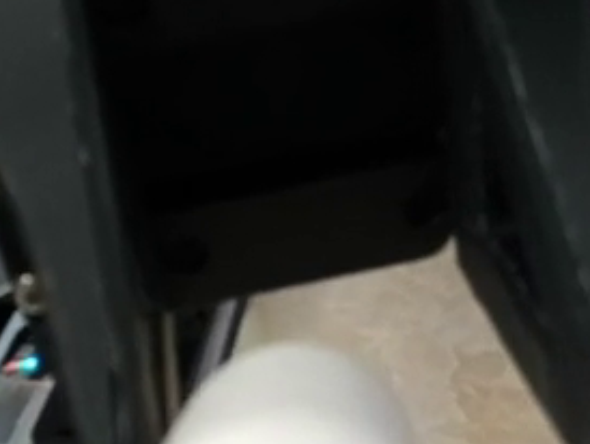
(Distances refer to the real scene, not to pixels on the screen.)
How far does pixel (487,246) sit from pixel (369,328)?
about 455 millimeters
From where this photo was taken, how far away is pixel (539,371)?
about 130 millimeters
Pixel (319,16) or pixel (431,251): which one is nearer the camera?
pixel (319,16)
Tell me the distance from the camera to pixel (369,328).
about 606 millimeters
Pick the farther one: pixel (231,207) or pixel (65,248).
pixel (231,207)
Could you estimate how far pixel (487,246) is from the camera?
about 154 millimeters
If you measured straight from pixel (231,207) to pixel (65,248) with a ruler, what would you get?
about 59 millimeters
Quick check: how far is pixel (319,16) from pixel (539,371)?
about 58 millimeters
